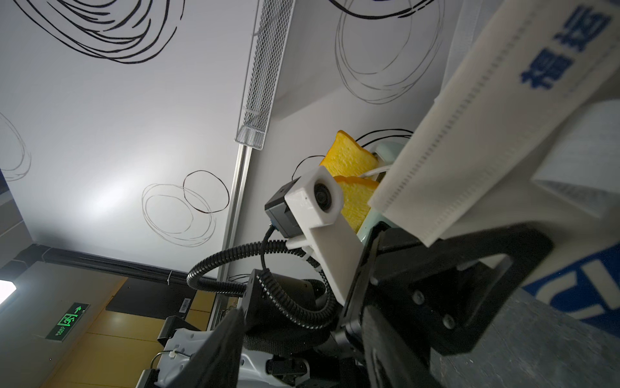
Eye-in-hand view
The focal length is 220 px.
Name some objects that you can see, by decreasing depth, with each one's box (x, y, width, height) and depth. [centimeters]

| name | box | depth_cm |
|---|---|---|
| whiteboard | [0, 0, 257, 271] | 45.8 |
| whiteboard | [235, 0, 227, 279] | 42.5 |
| yellow sponge | [320, 131, 58, 46] | 36.5 |
| yellow sponge | [334, 176, 45, 57] | 32.0 |

